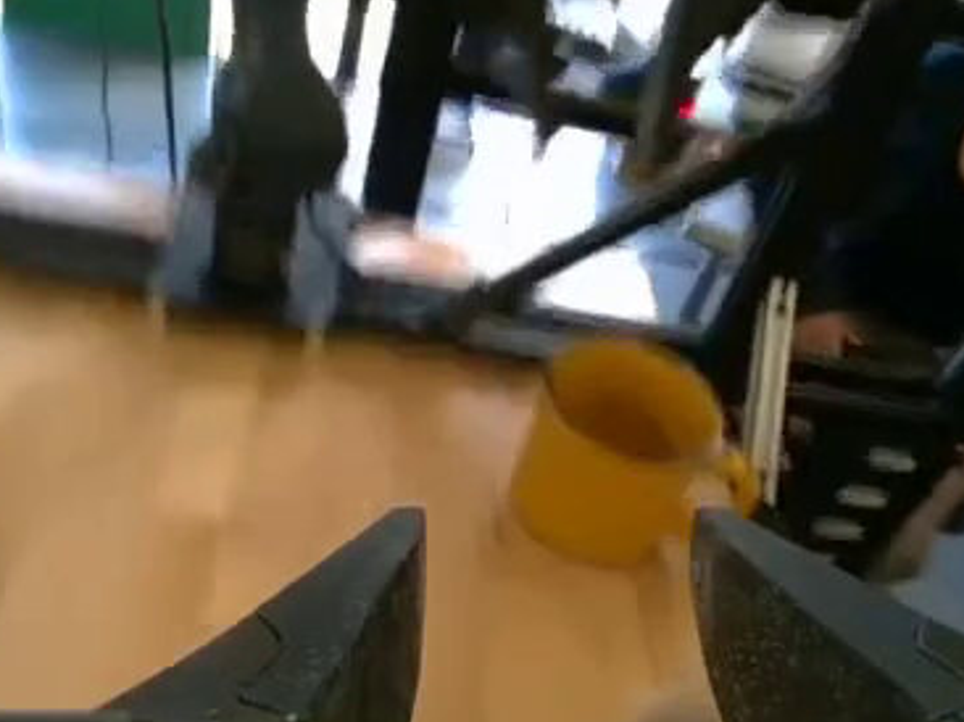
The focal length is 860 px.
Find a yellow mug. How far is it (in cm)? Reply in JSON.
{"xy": [630, 422], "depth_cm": 53.6}
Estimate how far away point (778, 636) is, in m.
0.080
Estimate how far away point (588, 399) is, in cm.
53.0
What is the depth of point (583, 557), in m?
0.511
